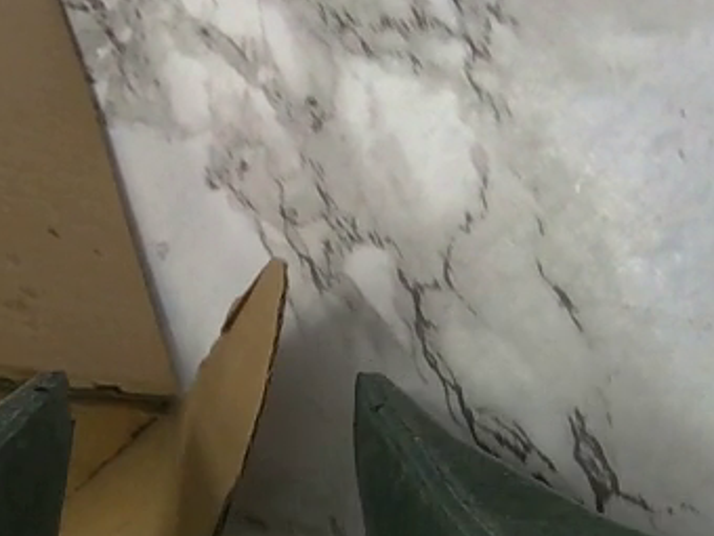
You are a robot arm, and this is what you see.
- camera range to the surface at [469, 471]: 0.097 meters.
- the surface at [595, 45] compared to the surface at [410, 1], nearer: The surface at [595, 45].
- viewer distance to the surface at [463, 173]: 0.155 meters.
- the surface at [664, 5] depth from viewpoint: 0.141 meters.
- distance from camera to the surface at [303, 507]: 0.161 meters.
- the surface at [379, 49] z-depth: 0.171 meters.
